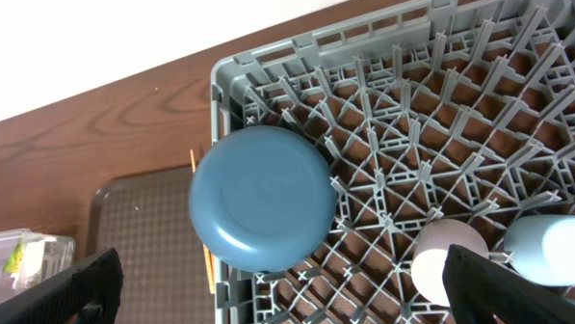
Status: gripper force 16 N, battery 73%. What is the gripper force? 16 N
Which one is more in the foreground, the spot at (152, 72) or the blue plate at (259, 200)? the blue plate at (259, 200)
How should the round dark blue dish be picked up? Grip it by the rim and lift it straight up so it clears the prongs around it.
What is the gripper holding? It doesn't appear to be holding anything; its jaws are apart.
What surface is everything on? A brown wooden surface
